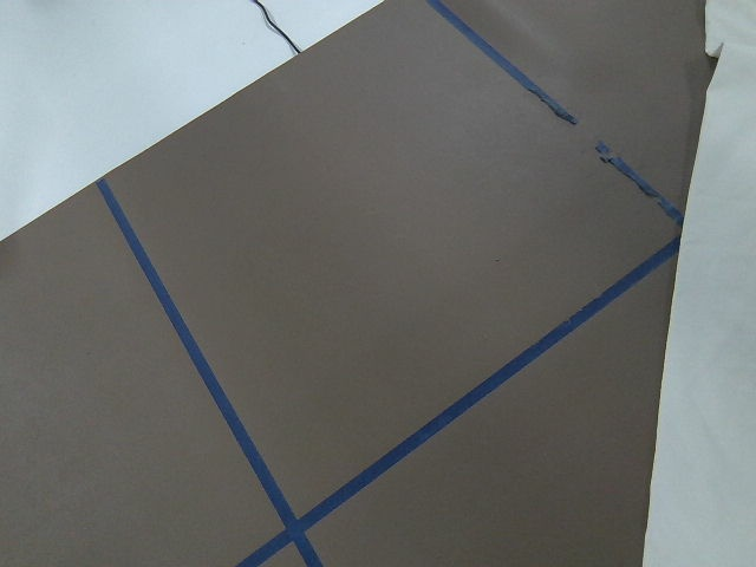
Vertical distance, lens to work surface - 17 inches
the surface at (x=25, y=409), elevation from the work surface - 0 inches
